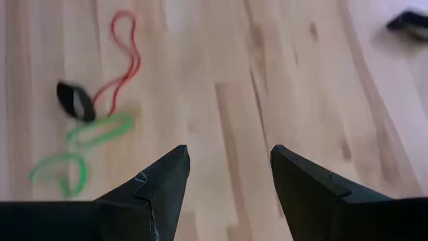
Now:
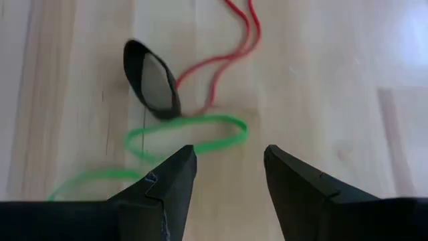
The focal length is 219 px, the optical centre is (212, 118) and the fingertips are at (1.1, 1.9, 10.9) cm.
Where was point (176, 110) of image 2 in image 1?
[93, 116]
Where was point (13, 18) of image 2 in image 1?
out of view
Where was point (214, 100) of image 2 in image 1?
[115, 106]
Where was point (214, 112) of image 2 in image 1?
[116, 113]
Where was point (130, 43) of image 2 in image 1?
[59, 83]
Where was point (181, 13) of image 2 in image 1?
[91, 54]
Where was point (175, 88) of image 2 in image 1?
[90, 103]
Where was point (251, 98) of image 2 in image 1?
[137, 102]
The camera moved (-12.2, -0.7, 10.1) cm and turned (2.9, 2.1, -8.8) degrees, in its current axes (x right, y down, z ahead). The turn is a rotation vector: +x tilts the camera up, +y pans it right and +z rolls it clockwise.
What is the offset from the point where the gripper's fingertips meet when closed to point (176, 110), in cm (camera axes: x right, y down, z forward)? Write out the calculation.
Same point in image 1: (93, 116)
Lens distortion: small
Corrected for the turn = (93, 116) rotated by (-2.9, -2.1, 8.8) degrees = (83, 108)
Shift in x = 83 - 176 = -93 px
Pixels from centre = 83 - 212 = -129 px
Depth = (focal length * move right - pixels from centre * move ahead) / shift = (219 * (-12.2) - (-129) * 10.1) / (-93) = (-2671.8 - (-1302.9)) / (-93) = -1368.9 / (-93) = 14.7 cm
Right of the camera = (x - centre x) * depth / focal length = (176 - 212) * 14.7 / 219 = -2.4 cm
Down from the camera = (y - centre y) * depth / focal length = (110 - 118) * 14.7 / 219 = -0.5 cm
From the fingertips = (right, down, depth) - fingertips = (-2.4, -0.5, 14.7) - (1.1, 1.9, 10.9) = (-3.5, -2.4, 3.8) cm
Between the fingers? no
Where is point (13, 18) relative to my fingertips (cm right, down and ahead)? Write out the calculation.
Same point in image 1: out of view, so can't triangulate
Depth by eye: about 15.9 cm
Right of the camera: about -14.6 cm
Down from the camera: about -7.3 cm
From the fingertips = (right, down, depth) - fingertips = (-14.6, -7.3, 15.9) - (1.1, 1.9, 10.9) = (-15.7, -9.2, 5.0) cm
Between the fingers? no
